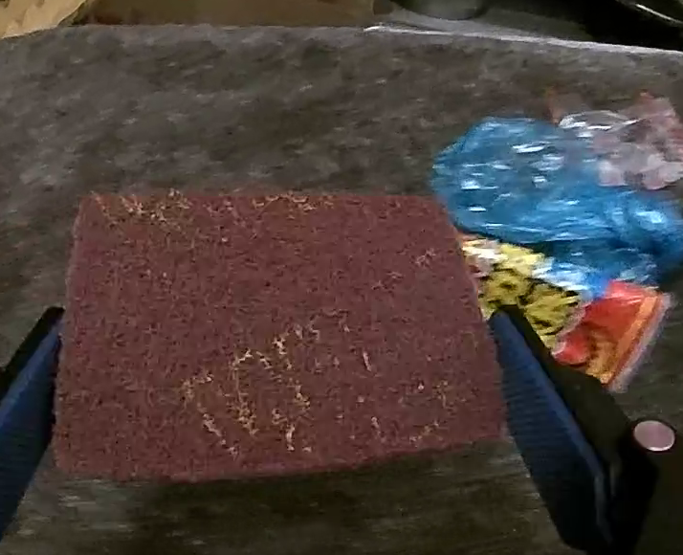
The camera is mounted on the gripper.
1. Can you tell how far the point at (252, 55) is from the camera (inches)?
14.1 in
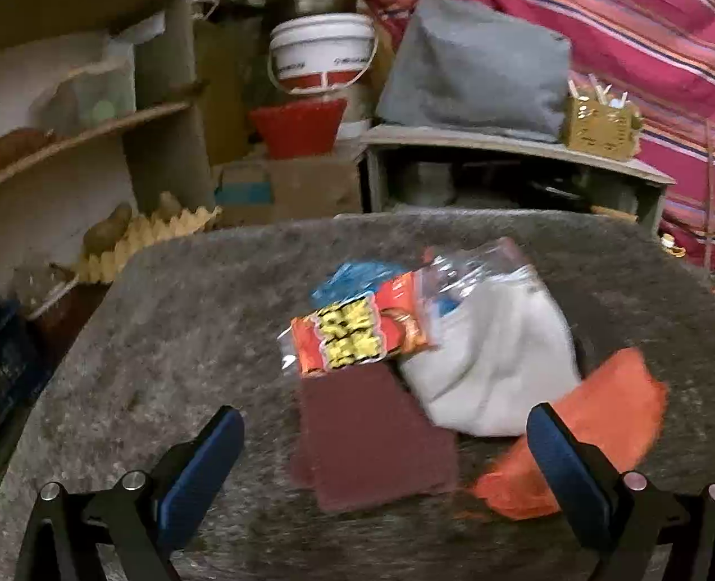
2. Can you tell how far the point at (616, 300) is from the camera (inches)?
10.3 in
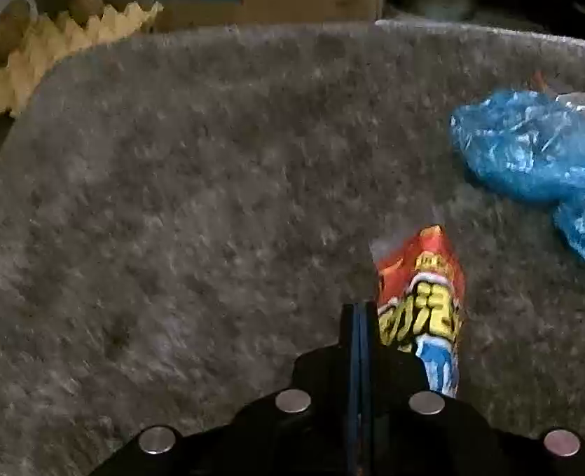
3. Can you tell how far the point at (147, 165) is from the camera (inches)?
8.9 in
